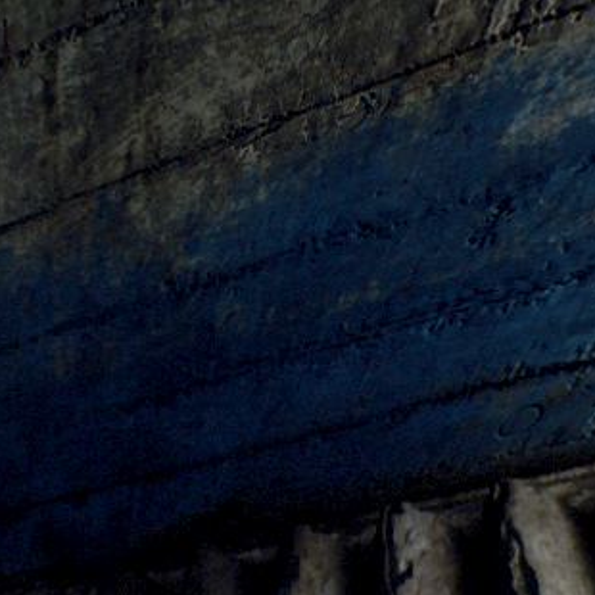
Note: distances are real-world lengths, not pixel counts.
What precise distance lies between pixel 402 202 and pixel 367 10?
36cm

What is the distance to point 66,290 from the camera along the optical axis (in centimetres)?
134

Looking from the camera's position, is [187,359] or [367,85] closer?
[367,85]

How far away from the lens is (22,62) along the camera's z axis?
103cm

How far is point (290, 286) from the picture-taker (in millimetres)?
1298

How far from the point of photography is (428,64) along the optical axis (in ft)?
3.22

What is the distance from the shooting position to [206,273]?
50.8 inches

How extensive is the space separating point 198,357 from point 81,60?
697 millimetres

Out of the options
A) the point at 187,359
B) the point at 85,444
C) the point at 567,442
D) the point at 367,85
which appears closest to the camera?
the point at 367,85

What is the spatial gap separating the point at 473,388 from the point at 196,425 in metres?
0.69

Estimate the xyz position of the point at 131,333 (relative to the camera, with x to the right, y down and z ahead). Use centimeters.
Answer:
(-37, 7, 141)

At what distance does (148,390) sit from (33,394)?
29cm

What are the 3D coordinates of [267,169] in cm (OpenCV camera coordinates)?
(-5, -24, 113)

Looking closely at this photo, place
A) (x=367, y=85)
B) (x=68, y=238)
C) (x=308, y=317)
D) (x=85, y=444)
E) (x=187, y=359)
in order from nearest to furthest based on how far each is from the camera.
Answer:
(x=367, y=85) < (x=68, y=238) < (x=308, y=317) < (x=187, y=359) < (x=85, y=444)

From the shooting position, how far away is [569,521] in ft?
5.21

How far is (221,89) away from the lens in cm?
103

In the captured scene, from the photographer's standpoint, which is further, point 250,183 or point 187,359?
point 187,359

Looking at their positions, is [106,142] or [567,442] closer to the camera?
[106,142]

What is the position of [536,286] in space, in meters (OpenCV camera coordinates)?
(0.50, -0.03, 1.26)

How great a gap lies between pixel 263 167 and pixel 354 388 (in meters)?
0.61

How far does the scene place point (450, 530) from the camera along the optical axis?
1.71 metres

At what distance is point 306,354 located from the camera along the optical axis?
1418 millimetres

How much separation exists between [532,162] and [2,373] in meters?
1.28
